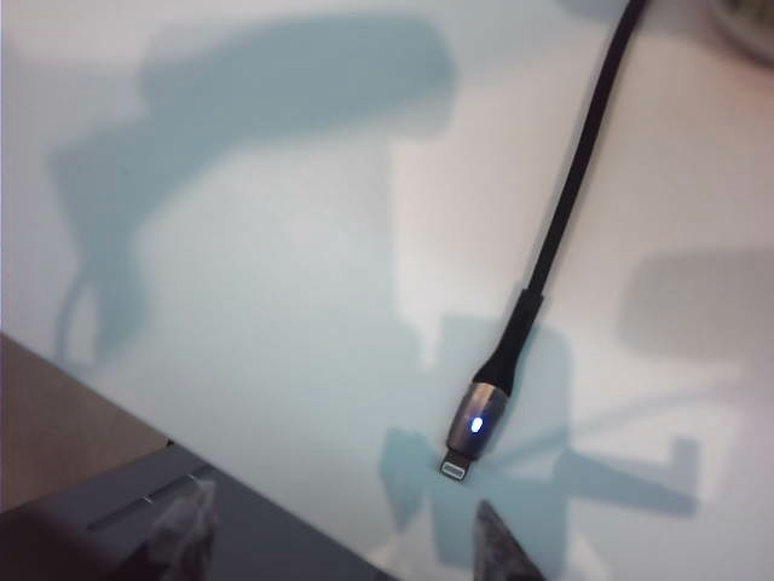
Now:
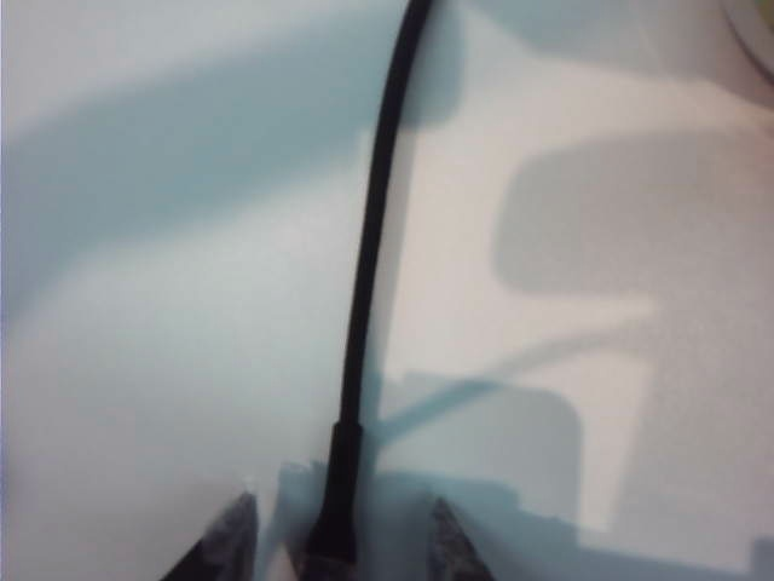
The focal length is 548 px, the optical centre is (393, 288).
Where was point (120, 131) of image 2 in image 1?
[270, 44]
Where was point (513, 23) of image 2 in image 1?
out of view
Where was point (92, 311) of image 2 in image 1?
[231, 174]
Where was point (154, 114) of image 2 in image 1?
[296, 33]
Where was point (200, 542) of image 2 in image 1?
on the gripper
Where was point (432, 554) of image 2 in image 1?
on the gripper
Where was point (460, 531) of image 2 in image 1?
on the gripper
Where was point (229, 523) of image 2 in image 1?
on the gripper
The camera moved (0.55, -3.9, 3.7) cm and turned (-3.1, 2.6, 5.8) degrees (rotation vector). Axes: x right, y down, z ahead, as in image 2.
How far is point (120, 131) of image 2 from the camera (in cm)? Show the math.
Match in image 1: (270, 44)
Lens distortion: small
Corrected for the turn = (270, 44) rotated by (3.1, -2.6, -5.8) degrees = (213, 20)
Shift in y = 20 − 131 = -111 px
Pixels from centre = 20 − 288 = -268 px
Depth = (focal length × move down − pixels from centre × move ahead) ÷ shift = (548 × (-3.9) − (-268) × 3.7) ÷ (-111) = (-2137.2 − (-991.6)) ÷ (-111) = -1145.6 ÷ (-111) = 10.3 cm
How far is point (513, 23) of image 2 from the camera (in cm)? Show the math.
Match in image 1: out of view, so can't triangulate
Depth by eye ≈ 8.9 cm
